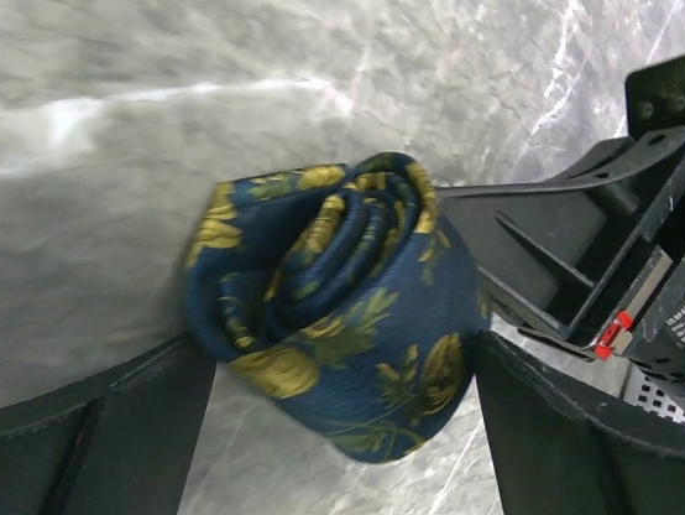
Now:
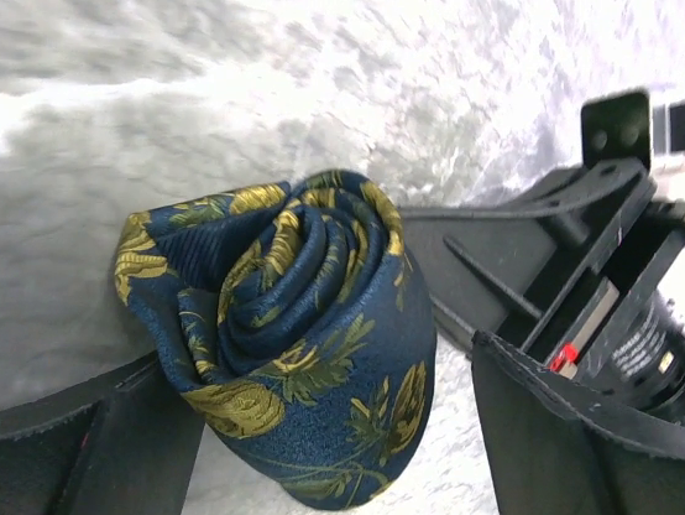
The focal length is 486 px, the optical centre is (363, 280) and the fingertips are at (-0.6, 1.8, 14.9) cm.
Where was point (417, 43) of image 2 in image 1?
[450, 46]
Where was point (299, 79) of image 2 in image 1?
[341, 81]
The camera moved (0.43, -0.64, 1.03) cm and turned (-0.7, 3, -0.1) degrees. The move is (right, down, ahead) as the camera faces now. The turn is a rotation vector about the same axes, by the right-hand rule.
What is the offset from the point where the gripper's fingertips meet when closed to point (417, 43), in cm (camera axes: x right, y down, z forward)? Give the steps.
Match in image 1: (450, 46)
Lens distortion: small
With the camera's turn undone = (450, 46) rotated by (0.7, -3, 0.1) degrees = (425, 41)
Shift in x = 425 - 417 = 8 px, too small to triangulate
Depth by eye ≈ 19.3 cm
Right of the camera = (x - centre x) · depth / focal length = (417 - 363) · 19.3 / 486 = 2.1 cm
Down from the camera = (y - centre y) · depth / focal length = (43 - 280) · 19.3 / 486 = -9.4 cm
Offset = (right, down, depth) - fingertips = (2.1, -9.4, 19.3) - (-0.6, 1.8, 14.9) = (2.7, -11.2, 4.4) cm
Would closing now pinch that exact spot? no
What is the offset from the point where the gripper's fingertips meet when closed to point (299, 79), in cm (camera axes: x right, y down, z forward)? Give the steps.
Match in image 1: (341, 81)
Lens distortion: small
With the camera's turn undone = (341, 81) rotated by (0.7, -3, 0.1) degrees = (316, 73)
Shift in x = 316 - 299 = 17 px
Pixels from centre = 316 - 363 = -47 px
Depth = (focal length · move right - pixels from centre · move ahead) / shift = (486 · 0.43 - (-47) · 1.03) / 17 = (208.98 - (-48.41)) / 17 = 257.39 / 17 = 15.1 cm
Right of the camera = (x - centre x) · depth / focal length = (299 - 363) · 15.1 / 486 = -2.0 cm
Down from the camera = (y - centre y) · depth / focal length = (79 - 280) · 15.1 / 486 = -6.2 cm
Offset = (right, down, depth) - fingertips = (-2.0, -6.2, 15.1) - (-0.6, 1.8, 14.9) = (-1.4, -8.0, 0.2) cm
Would closing now pinch that exact spot? no
